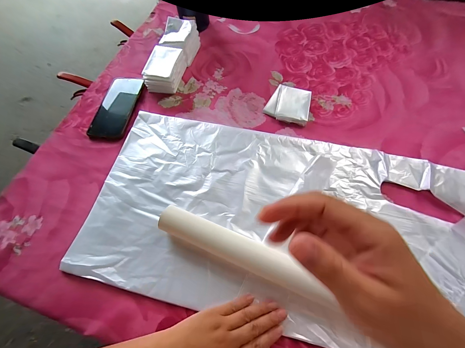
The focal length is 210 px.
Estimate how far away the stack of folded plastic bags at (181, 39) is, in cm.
50.7
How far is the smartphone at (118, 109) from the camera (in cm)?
46.0
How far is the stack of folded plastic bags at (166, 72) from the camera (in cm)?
46.7
